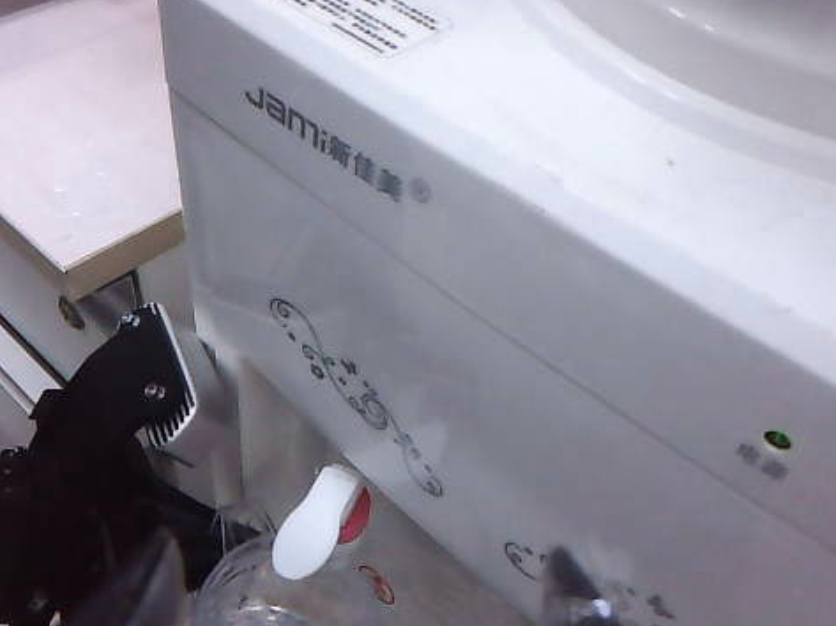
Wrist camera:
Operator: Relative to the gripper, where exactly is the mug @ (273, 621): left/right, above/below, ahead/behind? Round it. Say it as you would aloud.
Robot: two inches left; eight inches down; five inches forward
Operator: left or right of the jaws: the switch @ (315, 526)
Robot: left
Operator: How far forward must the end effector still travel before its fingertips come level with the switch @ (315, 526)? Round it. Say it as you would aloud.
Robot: five inches
